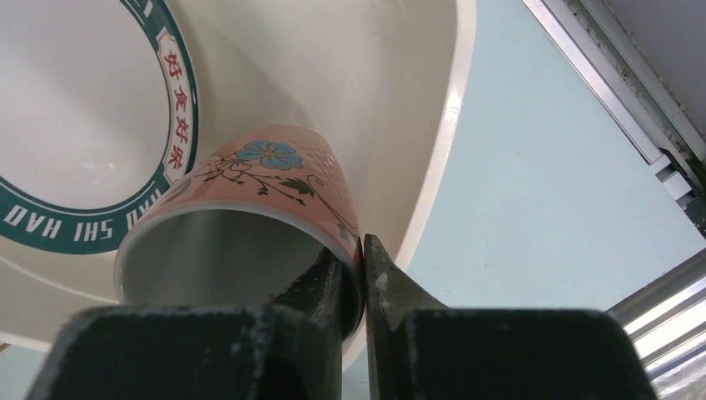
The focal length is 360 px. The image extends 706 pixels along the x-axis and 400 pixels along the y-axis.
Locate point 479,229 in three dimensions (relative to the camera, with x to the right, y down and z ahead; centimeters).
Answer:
(9.2, 2.1, 26.5)

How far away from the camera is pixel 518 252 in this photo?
0.272 metres

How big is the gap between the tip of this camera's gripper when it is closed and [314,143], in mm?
49

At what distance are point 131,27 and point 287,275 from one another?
169 mm

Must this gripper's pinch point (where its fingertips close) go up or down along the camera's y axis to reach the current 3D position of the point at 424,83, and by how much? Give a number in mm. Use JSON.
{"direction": "up", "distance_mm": 75}

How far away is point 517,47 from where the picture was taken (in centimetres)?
22.0

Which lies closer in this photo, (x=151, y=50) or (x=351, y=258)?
(x=351, y=258)

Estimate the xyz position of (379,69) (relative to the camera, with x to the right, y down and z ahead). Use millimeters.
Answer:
(14, -78, 213)

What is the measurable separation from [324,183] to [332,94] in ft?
0.377

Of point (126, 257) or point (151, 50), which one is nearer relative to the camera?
point (126, 257)

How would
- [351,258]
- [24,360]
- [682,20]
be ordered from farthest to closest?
[24,360] → [682,20] → [351,258]

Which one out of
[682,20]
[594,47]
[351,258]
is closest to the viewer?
[351,258]

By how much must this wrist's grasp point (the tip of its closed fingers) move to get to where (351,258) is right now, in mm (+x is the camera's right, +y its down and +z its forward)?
(-1, 0, -40)

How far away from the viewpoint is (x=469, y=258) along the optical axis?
0.274 m

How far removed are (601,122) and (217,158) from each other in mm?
240

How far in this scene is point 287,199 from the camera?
108 mm

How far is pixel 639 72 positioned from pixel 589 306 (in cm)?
17.7

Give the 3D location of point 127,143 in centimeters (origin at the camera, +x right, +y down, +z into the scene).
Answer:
(-14.9, -3.8, 23.2)

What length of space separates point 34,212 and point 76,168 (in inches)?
1.56

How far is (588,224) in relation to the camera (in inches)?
10.31

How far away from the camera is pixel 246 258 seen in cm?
16.5

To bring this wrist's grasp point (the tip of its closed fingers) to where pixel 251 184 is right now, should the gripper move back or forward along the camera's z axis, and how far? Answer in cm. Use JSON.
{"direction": "back", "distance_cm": 4.0}

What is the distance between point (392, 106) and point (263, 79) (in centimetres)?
8.3

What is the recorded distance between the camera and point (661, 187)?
9.83 inches

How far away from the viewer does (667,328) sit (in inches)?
11.41

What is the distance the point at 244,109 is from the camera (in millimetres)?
231

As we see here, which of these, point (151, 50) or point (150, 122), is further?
point (150, 122)
